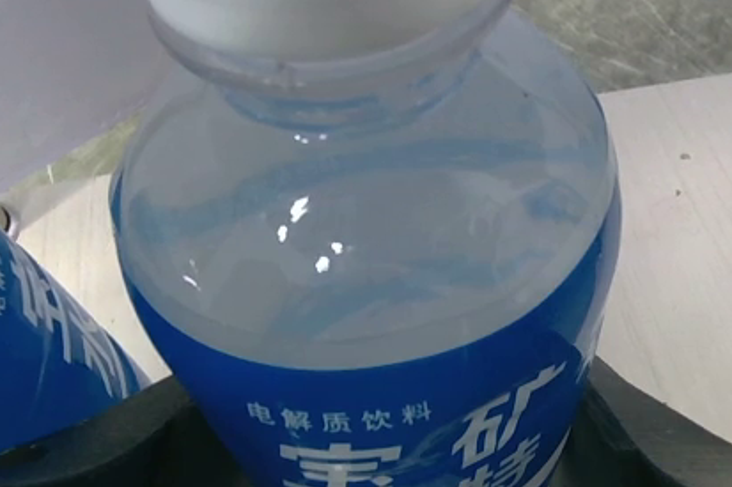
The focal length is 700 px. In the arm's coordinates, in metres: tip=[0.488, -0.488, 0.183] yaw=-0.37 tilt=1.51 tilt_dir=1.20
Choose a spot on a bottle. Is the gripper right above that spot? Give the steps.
Bottle: at (367, 218)
Spot straight below the gripper: (424, 474)
Gap right in the image ~ -0.003 m
Gap up in the image ~ -0.031 m (measured in the arm's xy plane; from this camera angle, the point appears above the landing spot)
Image right, in the arm's axes = (cos(yaw), sin(yaw)) = (cos(-0.37), sin(-0.37)) = (0.932, -0.362)
Image up, in the arm's axes = (-sin(yaw), cos(yaw)) = (0.362, 0.932)
Move = gap right * image right + gap up * image up = -0.003 * (0.932, -0.362) + (-0.031) * (0.362, 0.932) = (-0.014, -0.028) m
New position = tip + move = (0.488, -0.488) + (-0.014, -0.028) = (0.474, -0.516) m
Distance to move = sqrt((-0.014)**2 + (-0.028)**2) = 0.031 m
Lined up (within 0.02 m)? 0.031 >= 0.02, so no
